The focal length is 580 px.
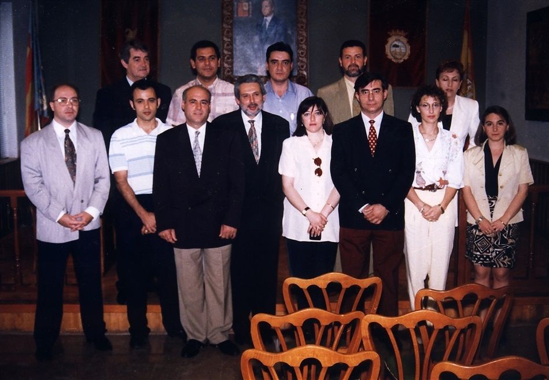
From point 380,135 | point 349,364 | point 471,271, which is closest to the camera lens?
point 349,364

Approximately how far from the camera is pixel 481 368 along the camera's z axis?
1.69 metres

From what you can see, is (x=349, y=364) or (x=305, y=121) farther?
(x=305, y=121)

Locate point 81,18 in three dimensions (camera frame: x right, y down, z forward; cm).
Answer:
(-257, -229, 771)

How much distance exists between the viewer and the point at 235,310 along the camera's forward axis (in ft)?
12.6

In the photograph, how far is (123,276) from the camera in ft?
12.9

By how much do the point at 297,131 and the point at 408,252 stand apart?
104 centimetres

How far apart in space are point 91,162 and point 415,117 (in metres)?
2.07

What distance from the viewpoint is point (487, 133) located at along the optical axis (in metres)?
3.73

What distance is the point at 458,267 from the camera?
4230 millimetres

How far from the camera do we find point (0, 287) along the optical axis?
4.35 m

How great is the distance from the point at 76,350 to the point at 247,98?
2.02 meters

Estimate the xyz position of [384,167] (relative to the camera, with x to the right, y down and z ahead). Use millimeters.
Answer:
(669, -135, 3498)

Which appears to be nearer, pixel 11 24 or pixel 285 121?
pixel 285 121

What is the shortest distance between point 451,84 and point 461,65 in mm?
163

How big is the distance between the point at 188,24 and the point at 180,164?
480cm

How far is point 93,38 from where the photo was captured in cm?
775

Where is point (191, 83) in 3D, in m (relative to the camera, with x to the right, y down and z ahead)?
(-0.63, -0.80, 4.38)

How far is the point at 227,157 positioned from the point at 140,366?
55.4 inches

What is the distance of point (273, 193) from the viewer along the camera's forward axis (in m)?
3.70

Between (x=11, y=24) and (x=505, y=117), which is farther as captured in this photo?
(x=11, y=24)

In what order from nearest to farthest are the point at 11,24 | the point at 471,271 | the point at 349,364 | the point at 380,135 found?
the point at 349,364
the point at 380,135
the point at 471,271
the point at 11,24

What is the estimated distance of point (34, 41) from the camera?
7008mm
